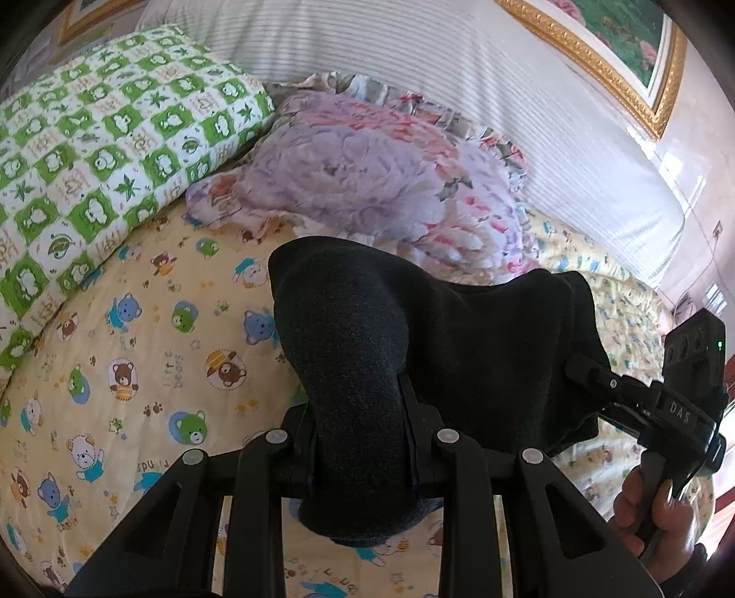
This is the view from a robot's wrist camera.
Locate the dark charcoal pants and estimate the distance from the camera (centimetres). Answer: (414,350), 14cm
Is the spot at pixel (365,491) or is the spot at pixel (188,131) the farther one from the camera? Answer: The spot at pixel (188,131).
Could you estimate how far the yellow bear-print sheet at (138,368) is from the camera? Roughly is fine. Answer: 15cm.
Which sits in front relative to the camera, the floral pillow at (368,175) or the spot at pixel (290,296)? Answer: The spot at pixel (290,296).
